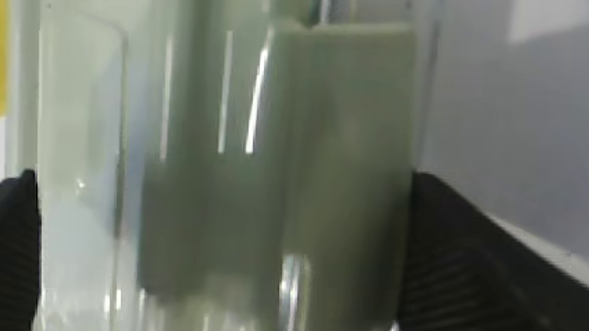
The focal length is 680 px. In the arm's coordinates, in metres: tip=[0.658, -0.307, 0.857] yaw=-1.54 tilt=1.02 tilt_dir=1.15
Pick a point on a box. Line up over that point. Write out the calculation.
Box: pixel (216, 113)
Spot straight below the gripper: (211, 214)
Gap right in the picture ≈ 0.017 m
Gap up in the picture ≈ 0.020 m
Picture right, in the arm's axes = (cos(yaw), sin(yaw)) = (cos(-1.54), sin(-1.54)) = (0.031, -1.000)
Picture up, in the arm's axes = (-sin(yaw), cos(yaw)) = (1.000, 0.031)
Move = gap right · picture right + gap up · picture up = 0.017 · (0.031, -1.000) + 0.020 · (1.000, 0.031) = (0.021, -0.016) m
New position = tip + move = (0.658, -0.307) + (0.021, -0.016) = (0.679, -0.323) m
Distance to move = √(0.021² + (-0.016)²) = 0.026 m
Lined up before the move (within 0.02 m)? 0.026 ≥ 0.02, so no
